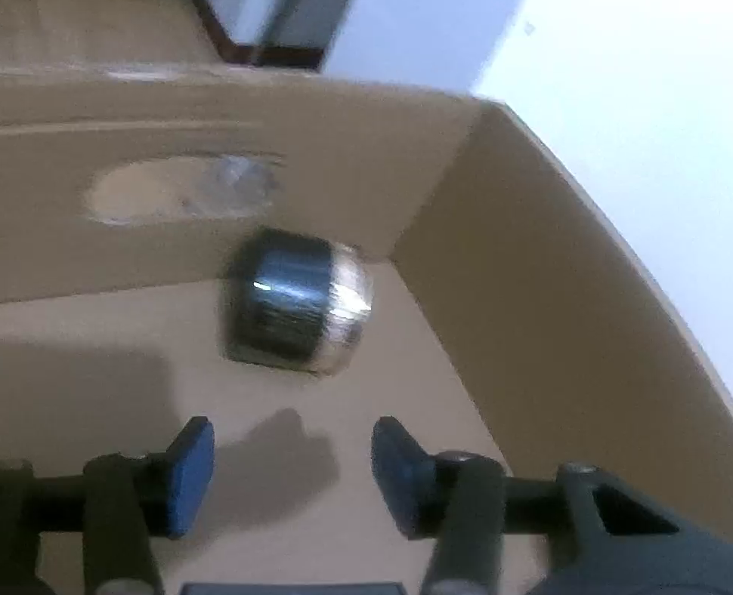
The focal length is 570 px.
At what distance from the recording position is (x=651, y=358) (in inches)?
8.00

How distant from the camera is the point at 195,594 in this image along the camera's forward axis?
0.059 metres

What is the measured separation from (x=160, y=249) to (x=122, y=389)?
0.193ft

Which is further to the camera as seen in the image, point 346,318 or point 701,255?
point 701,255

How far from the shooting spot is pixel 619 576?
63 millimetres

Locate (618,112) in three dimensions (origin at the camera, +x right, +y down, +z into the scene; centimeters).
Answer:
(31.1, -22.2, 61.3)

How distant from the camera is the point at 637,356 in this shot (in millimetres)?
208

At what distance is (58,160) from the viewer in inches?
6.30

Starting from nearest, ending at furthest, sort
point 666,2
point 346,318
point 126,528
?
point 126,528, point 346,318, point 666,2

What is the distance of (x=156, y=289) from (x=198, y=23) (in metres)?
1.704

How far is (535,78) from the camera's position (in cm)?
57.5

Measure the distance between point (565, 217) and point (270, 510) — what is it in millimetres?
168

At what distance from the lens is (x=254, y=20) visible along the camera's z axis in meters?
1.445

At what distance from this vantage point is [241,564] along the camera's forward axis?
0.179 meters

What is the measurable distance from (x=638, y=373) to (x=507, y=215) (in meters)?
0.093

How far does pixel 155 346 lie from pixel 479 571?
179 millimetres

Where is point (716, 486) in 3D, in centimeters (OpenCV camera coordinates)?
(13.3, 6.9, 17.3)

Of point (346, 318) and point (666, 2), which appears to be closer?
point (346, 318)

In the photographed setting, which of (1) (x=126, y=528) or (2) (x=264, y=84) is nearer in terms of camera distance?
(1) (x=126, y=528)

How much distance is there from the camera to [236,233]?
0.234 meters

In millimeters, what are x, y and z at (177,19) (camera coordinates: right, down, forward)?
(-584, -907, 1594)

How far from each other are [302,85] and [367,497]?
0.161 metres

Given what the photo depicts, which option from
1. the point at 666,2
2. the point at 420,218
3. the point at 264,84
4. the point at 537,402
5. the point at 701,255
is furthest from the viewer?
the point at 701,255
